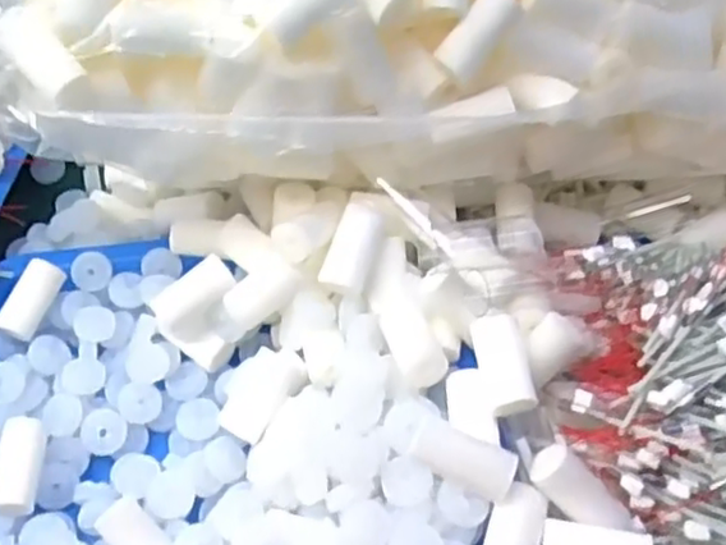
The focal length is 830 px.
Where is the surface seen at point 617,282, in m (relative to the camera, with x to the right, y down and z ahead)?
(0.121, 0.005, 0.399)

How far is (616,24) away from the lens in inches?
14.67

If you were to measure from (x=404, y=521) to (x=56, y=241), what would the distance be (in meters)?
0.266

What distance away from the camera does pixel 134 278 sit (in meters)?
0.436

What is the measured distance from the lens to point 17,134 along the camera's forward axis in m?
0.357

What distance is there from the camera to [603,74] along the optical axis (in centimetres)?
38.0

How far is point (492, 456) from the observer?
0.331 metres

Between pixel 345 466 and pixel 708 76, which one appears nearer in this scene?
pixel 345 466

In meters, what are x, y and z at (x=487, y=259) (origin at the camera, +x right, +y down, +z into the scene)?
(0.057, -0.006, 0.381)

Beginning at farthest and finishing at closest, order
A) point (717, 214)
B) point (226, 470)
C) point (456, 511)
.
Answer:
point (717, 214) > point (226, 470) > point (456, 511)

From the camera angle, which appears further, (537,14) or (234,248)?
(234,248)

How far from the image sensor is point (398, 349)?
36.9 cm

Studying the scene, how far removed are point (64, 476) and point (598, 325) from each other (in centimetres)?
26.1

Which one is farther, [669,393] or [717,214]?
[717,214]

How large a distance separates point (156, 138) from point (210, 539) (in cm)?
17.5

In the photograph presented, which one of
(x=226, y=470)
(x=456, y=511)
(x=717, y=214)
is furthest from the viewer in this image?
(x=717, y=214)

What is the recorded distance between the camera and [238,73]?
1.109 ft

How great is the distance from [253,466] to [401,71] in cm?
18.5

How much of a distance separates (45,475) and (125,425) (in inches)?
1.65

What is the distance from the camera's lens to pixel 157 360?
40.7 cm

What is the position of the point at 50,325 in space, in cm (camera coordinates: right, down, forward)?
(-16.4, 2.8, 42.9)

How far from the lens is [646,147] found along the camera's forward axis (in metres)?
0.408

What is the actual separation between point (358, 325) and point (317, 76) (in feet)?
0.372
